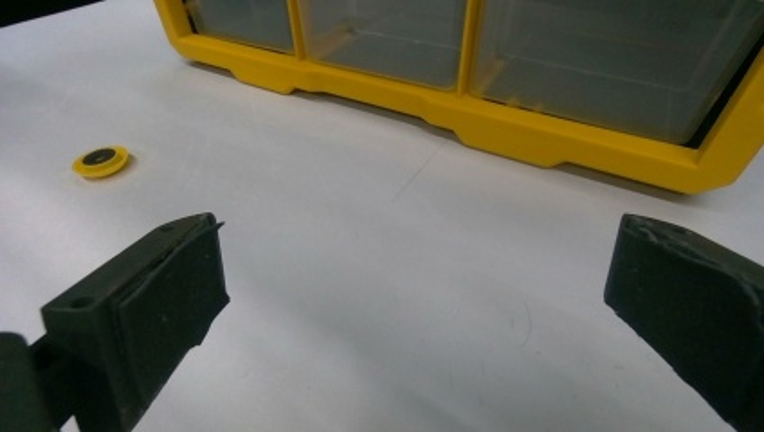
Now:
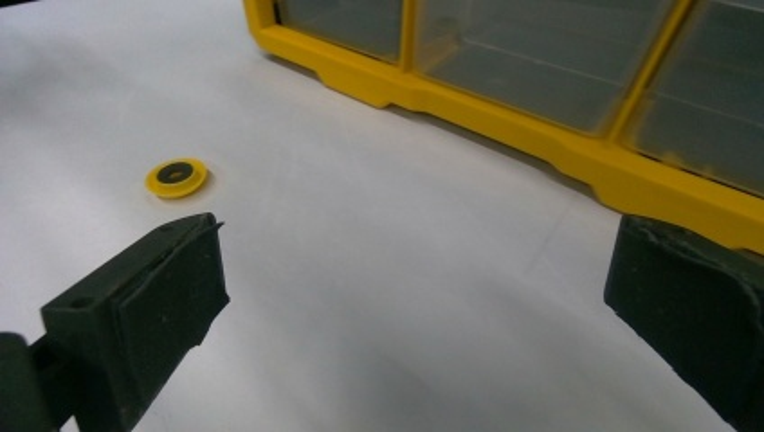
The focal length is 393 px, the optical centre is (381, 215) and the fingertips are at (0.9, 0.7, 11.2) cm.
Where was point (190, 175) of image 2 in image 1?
[112, 157]
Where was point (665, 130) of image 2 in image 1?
[512, 82]
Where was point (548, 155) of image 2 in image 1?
[418, 111]
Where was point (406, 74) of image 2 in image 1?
[302, 61]
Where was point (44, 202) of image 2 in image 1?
out of view
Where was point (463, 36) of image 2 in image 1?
[356, 28]
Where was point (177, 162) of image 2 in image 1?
[102, 149]
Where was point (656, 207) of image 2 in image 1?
[506, 141]
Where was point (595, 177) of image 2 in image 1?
[455, 123]
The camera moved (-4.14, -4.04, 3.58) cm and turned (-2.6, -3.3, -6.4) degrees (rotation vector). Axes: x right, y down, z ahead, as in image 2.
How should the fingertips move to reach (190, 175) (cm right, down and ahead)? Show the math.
Same point in image 1: (112, 157)
Lens distortion: small
With the camera's turn undone = (112, 157) rotated by (2.6, 3.3, 6.4) degrees = (150, 113)
Disparity in y = 113 - 175 = -62 px
Pixels from centre = 113 - 215 = -102 px
Depth = (focal length · move down - pixels from centre · move ahead) / disparity = (393 · (-4.04) - (-102) · 3.58) / (-62) = (-1587.72 - (-365.16)) / (-62) = -1222.56 / (-62) = 19.7 cm
Right of the camera = (x - centre x) · depth / focal length = (190 - 381) · 19.7 / 393 = -9.6 cm
Down from the camera = (y - centre y) · depth / focal length = (175 - 215) · 19.7 / 393 = -2.0 cm
Offset = (right, down, depth) - fingertips = (-9.6, -2.0, 19.7) - (0.9, 0.7, 11.2) = (-10.5, -2.7, 8.5) cm
Between the fingers? no
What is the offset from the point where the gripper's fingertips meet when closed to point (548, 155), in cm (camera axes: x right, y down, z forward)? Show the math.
Same point in image 1: (418, 111)
Lens distortion: small
With the camera's turn undone = (418, 111) rotated by (2.6, 3.3, 6.4) degrees = (454, 97)
Disparity in x = 454 - 548 = -94 px
Pixels from centre = 454 - 381 = 73 px
Depth = (focal length · move right - pixels from centre · move ahead) / disparity = (393 · (-4.14) - 73 · 3.58) / (-94) = (-1627.02 - 261.34) / (-94) = -1888.36 / (-94) = 20.1 cm
Right of the camera = (x - centre x) · depth / focal length = (548 - 381) · 20.1 / 393 = 8.5 cm
Down from the camera = (y - centre y) · depth / focal length = (155 - 215) · 20.1 / 393 = -3.1 cm
Offset = (right, down, depth) - fingertips = (8.5, -3.1, 20.1) - (0.9, 0.7, 11.2) = (7.6, -3.8, 8.9) cm
Between the fingers? no
